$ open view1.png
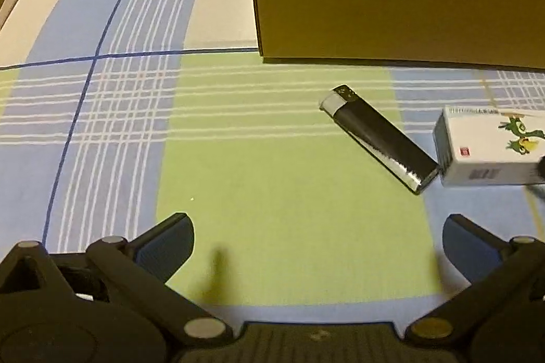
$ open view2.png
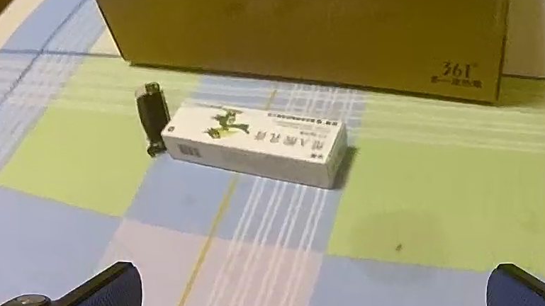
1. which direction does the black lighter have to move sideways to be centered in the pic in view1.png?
left
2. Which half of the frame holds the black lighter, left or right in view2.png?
left
